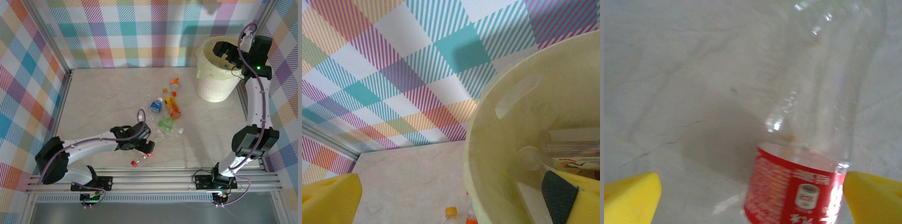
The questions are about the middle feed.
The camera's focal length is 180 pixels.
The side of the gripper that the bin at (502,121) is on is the right.
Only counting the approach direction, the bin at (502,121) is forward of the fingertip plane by 0.175 meters.
